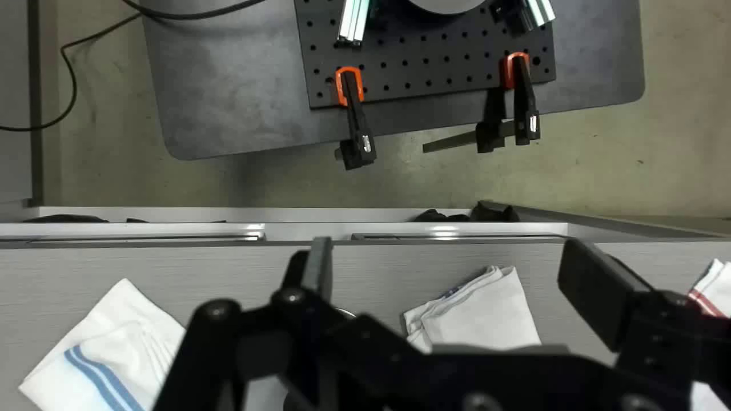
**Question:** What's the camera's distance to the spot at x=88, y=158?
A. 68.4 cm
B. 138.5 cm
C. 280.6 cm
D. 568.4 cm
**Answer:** B. 138.5 cm

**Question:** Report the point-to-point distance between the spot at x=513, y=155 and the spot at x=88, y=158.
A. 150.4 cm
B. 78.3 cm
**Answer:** A. 150.4 cm

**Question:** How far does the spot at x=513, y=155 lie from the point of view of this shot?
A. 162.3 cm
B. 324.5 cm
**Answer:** A. 162.3 cm

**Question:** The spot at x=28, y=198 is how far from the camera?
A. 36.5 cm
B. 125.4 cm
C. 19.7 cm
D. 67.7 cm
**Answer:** B. 125.4 cm

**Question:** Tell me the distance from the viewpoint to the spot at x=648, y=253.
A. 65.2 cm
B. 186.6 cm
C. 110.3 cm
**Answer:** A. 65.2 cm

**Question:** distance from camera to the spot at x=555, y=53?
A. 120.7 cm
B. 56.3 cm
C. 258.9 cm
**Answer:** B. 56.3 cm

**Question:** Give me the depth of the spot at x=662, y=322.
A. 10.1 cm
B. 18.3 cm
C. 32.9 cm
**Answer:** A. 10.1 cm

